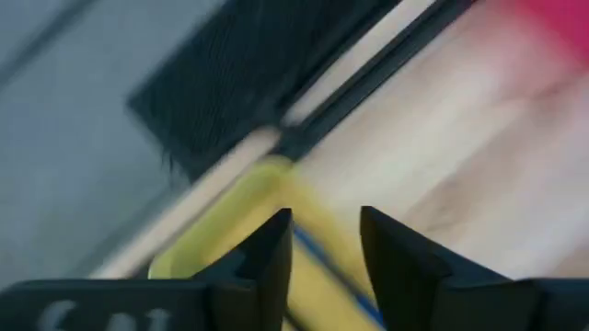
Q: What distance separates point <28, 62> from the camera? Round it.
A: 106 cm.
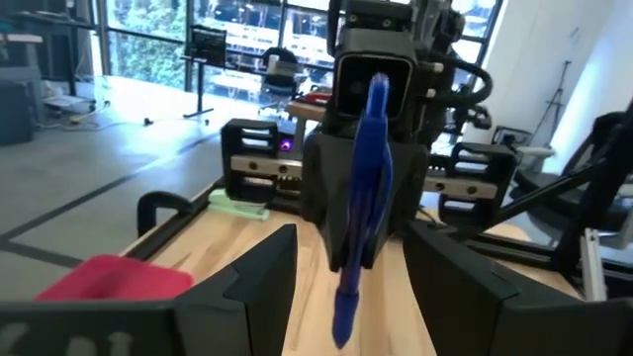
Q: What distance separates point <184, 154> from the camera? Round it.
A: 299 cm.
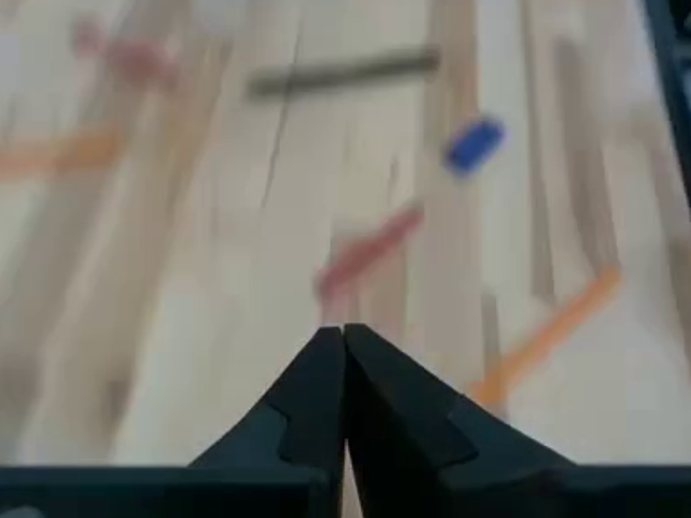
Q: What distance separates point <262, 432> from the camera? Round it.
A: 7 cm.
